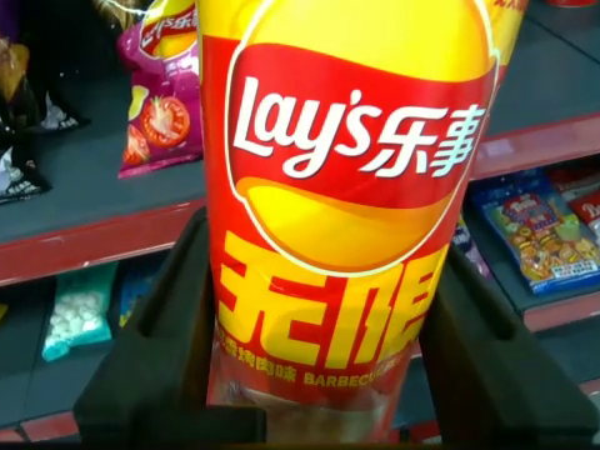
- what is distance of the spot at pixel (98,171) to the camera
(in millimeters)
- From the lens, the spot at pixel (98,171) is about 419 mm away.
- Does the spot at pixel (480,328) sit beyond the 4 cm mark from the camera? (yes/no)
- Yes
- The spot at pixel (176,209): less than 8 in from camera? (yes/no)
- No
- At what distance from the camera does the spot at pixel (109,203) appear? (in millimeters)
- The estimated depth of the spot at pixel (109,203) from the camera is 378 mm.
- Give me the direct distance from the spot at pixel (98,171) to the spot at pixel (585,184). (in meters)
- The spot at pixel (585,184) lies at a distance from the spot at pixel (98,171) of about 0.915 m.
